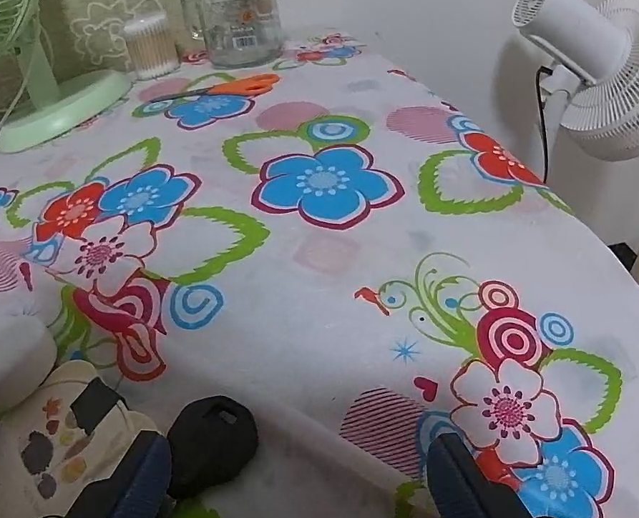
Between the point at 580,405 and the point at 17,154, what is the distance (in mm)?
499

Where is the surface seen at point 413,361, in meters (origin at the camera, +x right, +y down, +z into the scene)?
(0.034, 0.036, 0.153)

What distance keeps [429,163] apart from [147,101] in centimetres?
29.5

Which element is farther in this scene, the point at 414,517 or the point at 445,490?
the point at 414,517

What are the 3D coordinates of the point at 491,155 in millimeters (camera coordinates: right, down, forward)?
(107, -68, 258)

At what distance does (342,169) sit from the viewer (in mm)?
253

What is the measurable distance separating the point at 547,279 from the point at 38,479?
0.221 m

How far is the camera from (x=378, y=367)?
0.152m

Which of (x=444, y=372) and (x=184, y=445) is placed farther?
(x=444, y=372)

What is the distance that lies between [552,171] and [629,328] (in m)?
0.798

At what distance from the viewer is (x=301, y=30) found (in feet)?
1.780

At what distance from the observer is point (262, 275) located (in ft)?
0.633

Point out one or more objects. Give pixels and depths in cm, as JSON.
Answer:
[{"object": "white fan", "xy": [610, 66], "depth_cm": 46.4}, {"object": "case", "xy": [51, 459], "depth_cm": 12.4}]

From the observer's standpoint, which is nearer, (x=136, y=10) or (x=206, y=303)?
(x=206, y=303)

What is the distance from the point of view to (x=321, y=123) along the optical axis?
303mm

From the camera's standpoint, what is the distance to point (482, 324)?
163mm

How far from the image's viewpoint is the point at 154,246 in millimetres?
217

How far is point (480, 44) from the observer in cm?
62.2
